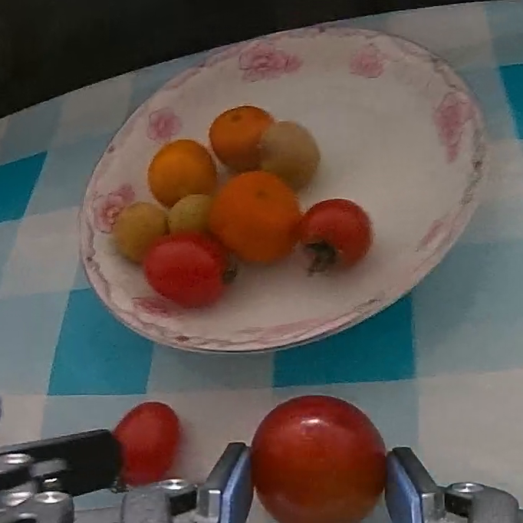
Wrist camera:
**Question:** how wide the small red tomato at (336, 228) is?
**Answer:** Around 2.8 centimetres

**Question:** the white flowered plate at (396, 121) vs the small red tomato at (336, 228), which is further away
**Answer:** The white flowered plate

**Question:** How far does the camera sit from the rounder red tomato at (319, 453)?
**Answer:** Around 13.7 centimetres

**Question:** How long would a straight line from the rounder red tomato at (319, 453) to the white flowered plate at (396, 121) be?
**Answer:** Around 17.6 centimetres

